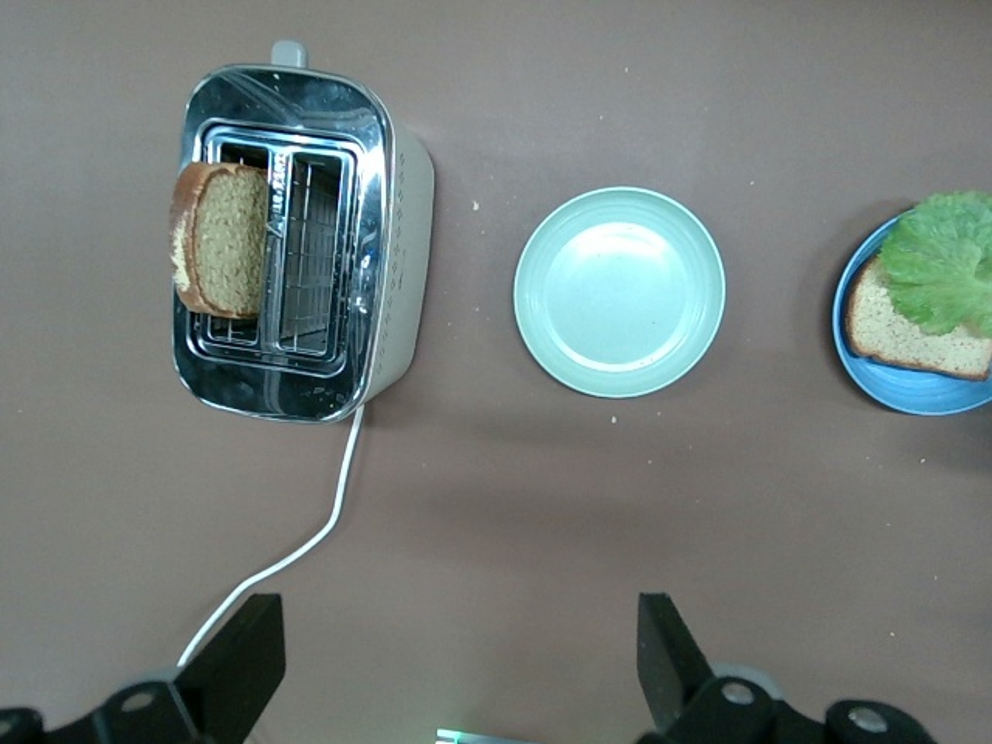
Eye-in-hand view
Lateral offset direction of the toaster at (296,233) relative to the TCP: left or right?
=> left
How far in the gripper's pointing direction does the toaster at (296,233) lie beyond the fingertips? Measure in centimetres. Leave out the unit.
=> 28
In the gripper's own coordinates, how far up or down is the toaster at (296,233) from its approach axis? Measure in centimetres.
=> 14 up
